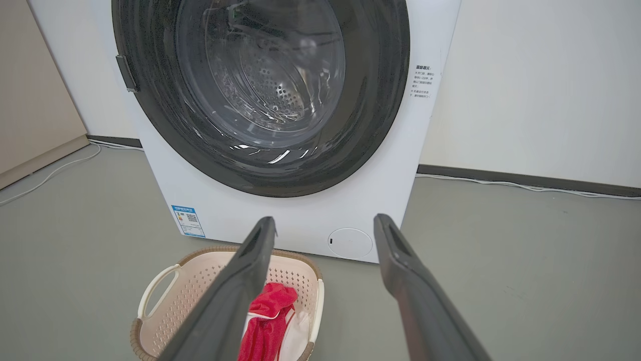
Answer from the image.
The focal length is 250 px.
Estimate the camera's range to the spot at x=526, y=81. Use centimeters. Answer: Around 75.3 centimeters.
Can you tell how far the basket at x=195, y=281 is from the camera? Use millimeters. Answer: Around 518 millimeters.
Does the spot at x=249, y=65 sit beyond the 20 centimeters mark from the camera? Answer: Yes.
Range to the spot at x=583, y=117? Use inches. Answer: Around 30.8 inches.
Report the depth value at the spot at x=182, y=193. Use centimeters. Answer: Around 62.4 centimeters.
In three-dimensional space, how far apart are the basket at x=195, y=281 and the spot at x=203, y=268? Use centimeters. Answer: Around 2.8 centimeters.
